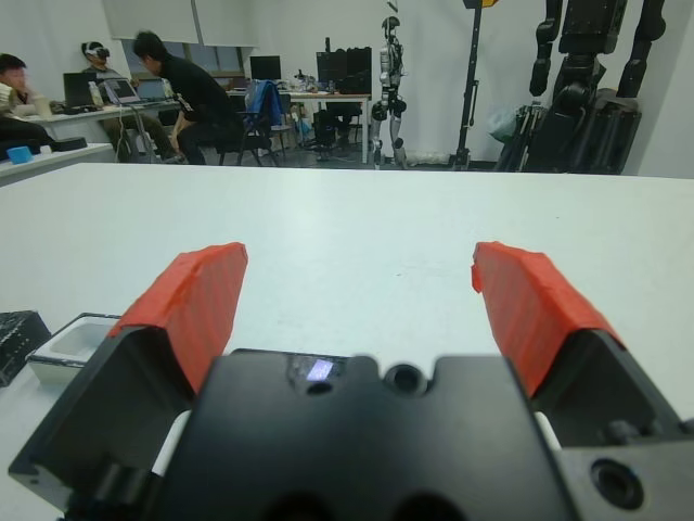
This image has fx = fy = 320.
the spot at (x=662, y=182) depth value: 61 cm
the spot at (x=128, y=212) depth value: 51 cm
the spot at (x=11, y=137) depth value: 95 cm
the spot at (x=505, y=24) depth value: 195 cm
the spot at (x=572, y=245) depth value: 37 cm
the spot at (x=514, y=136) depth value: 184 cm
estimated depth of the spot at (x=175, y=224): 46 cm
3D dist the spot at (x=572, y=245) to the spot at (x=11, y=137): 149 cm
